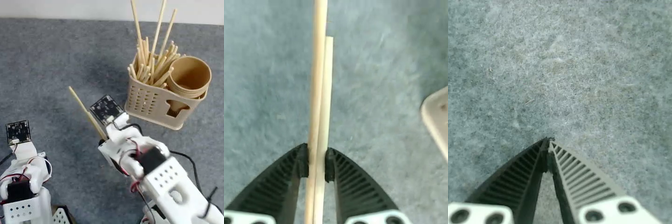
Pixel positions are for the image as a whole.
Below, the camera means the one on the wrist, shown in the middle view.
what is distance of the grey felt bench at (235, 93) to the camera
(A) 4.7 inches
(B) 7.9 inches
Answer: B
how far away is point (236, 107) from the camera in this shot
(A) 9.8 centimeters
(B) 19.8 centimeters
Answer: B
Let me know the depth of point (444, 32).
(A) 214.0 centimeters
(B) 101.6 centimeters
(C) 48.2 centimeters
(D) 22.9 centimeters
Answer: D
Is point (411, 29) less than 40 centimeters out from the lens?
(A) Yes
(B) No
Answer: A
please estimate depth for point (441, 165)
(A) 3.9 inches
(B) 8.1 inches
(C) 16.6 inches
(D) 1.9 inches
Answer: B
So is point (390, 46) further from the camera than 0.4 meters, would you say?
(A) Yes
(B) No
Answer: B
